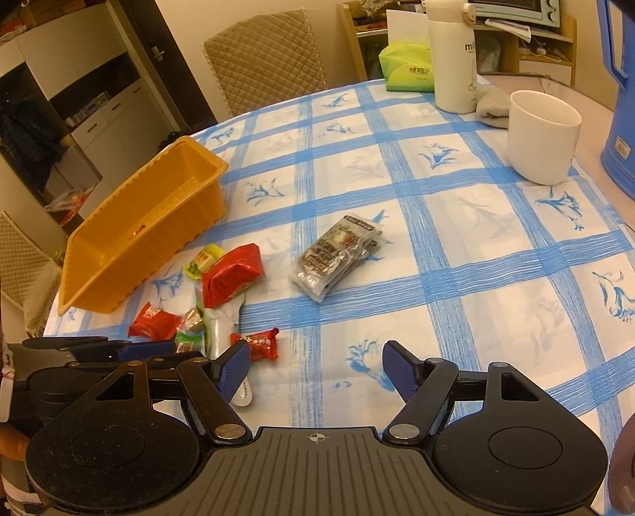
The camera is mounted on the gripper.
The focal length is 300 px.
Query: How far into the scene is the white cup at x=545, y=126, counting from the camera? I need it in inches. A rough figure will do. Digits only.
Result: 7
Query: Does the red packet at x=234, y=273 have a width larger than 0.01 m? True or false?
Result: True.
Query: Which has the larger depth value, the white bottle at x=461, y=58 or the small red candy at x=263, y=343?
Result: white bottle
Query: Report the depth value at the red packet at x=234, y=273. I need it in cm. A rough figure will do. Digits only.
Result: 25
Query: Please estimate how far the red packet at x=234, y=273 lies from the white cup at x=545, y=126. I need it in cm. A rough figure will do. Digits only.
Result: 32
